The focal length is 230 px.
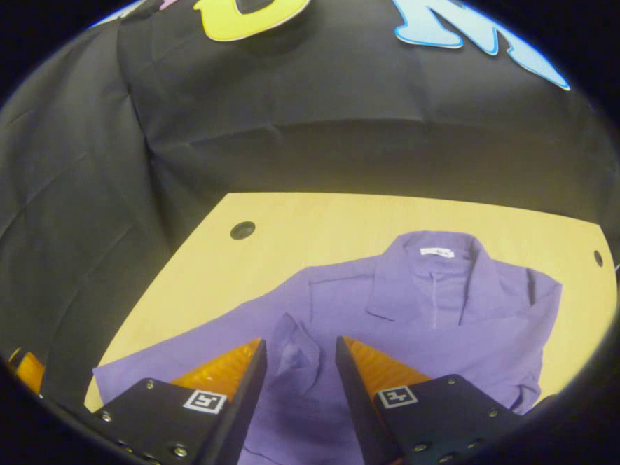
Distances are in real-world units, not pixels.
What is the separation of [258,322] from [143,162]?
2.566ft

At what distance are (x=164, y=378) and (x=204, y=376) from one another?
0.234 meters

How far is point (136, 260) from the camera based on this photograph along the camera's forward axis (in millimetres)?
669

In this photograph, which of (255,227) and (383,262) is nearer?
(383,262)

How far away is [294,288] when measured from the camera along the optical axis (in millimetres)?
304

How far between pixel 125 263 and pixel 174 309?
1.771 ft

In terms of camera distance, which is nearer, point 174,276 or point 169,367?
point 169,367

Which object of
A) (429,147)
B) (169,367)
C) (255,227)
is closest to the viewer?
(169,367)

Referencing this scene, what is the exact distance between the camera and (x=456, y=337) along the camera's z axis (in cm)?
19.1

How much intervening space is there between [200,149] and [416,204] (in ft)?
1.898

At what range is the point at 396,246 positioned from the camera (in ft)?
1.005

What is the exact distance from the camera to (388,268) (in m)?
0.293

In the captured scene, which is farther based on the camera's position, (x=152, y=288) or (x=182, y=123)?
(x=182, y=123)

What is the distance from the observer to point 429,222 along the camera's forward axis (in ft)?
1.238

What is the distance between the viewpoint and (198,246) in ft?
1.457

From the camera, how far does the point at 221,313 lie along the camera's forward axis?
30.0cm

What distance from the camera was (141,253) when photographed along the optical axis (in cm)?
68.5

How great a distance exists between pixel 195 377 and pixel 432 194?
500 mm

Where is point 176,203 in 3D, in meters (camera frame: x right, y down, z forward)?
(-0.535, -0.138, 0.787)

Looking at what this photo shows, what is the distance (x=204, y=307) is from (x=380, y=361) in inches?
11.94

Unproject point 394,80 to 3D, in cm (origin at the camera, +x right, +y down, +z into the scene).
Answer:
(14.5, -28.9, 27.4)

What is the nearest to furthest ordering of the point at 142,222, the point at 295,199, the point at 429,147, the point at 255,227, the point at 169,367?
the point at 169,367 → the point at 429,147 → the point at 255,227 → the point at 295,199 → the point at 142,222

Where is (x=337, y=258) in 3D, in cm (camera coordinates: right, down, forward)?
(4.4, 4.7, 35.1)
